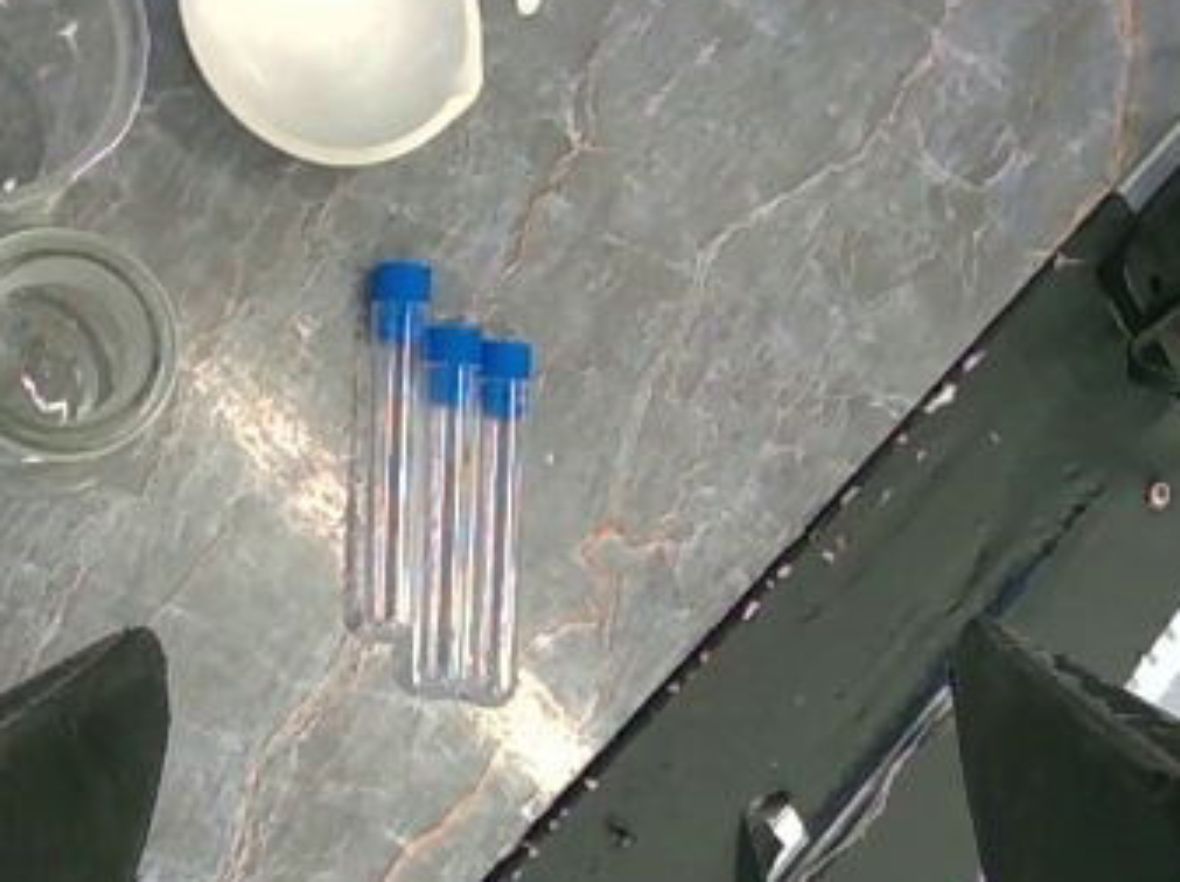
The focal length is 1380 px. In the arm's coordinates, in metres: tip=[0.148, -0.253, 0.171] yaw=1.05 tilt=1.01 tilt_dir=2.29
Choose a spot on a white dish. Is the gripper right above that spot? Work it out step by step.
White dish: at (330, 19)
Spot straight below the gripper: (218, 611)
Error right in the picture ≈ 0.019 m
Error up in the picture ≈ 0.126 m
Picture right, in the arm's axes = (cos(yaw), sin(yaw)) = (cos(1.05), sin(1.05)) = (0.498, 0.867)
Picture up, in the arm's axes = (-sin(yaw), cos(yaw)) = (-0.867, 0.498)
Move = error right × picture right + error up × picture up = 0.019 × (0.498, 0.867) + 0.126 × (-0.867, 0.498) = (-0.100, 0.079) m
New position = tip + move = (0.148, -0.253) + (-0.100, 0.079) = (0.048, -0.174) m
Length of the move = √((-0.100)² + 0.079²) = 0.127 m
Lined up (within 0.02 m)? 0.127 ≥ 0.02, so no
